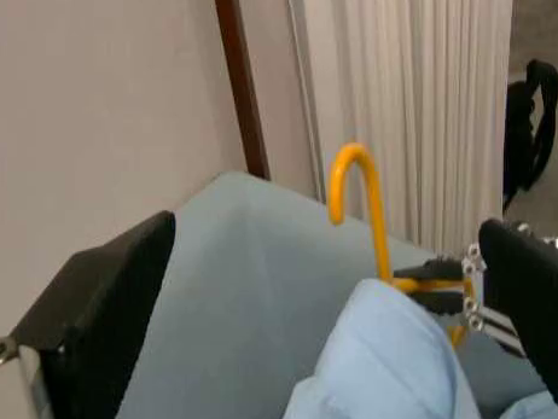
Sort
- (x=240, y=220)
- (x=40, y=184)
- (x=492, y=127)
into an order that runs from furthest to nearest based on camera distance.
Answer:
(x=492, y=127)
(x=240, y=220)
(x=40, y=184)

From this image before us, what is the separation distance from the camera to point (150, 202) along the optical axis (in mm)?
677

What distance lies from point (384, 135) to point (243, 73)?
57.2 centimetres

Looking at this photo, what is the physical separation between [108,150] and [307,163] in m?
0.818

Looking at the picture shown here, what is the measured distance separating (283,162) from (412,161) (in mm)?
396

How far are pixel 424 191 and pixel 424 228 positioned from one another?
0.338 ft

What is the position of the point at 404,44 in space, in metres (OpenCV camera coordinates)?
(0.351, -0.347, 1.092)

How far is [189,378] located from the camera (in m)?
0.619

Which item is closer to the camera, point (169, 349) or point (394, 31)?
point (169, 349)

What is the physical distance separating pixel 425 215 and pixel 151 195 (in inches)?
34.66

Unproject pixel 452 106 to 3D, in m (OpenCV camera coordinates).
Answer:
(0.485, -0.215, 1.079)

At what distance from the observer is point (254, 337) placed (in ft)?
2.532

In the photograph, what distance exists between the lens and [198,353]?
63.9 centimetres

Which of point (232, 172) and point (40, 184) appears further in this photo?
point (232, 172)

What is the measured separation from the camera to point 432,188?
1.186 meters

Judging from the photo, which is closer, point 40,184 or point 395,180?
point 40,184

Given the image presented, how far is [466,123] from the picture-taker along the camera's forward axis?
107.4 cm

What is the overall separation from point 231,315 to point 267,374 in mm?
162

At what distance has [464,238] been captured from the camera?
3.947 feet

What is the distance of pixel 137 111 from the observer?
2.141 ft

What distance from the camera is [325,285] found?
0.745 meters

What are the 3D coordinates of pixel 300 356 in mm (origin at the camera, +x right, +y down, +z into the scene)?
(47, 238, 834)

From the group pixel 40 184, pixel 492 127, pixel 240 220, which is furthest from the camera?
pixel 492 127
